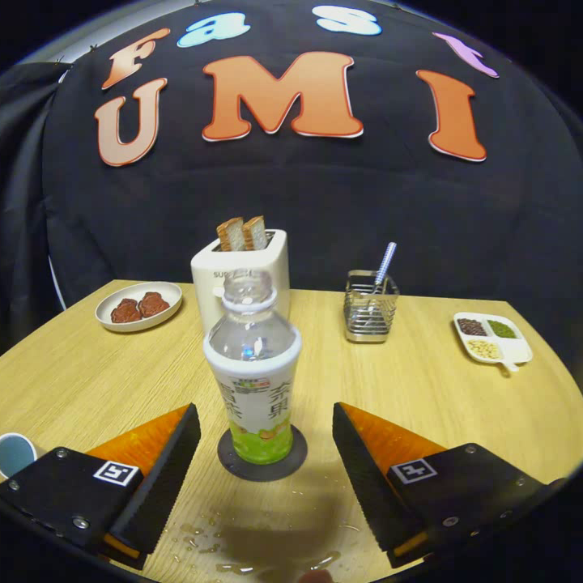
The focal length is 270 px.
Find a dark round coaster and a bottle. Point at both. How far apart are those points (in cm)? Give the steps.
Dark round coaster: pixel (269, 472), depth ≈ 20.3 cm
Bottle: pixel (250, 342), depth ≈ 13.4 cm
Gap in the image plane ≈ 16.2 cm
Depth gap = 20.3 − 13.4 = 6.9 cm
Distance = √(gap in the image plane² + depth gap²) = √(16.2² + 6.9²) = 17.6 cm
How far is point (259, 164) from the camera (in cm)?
48.9
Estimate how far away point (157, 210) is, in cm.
62.2
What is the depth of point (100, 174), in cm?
61.0
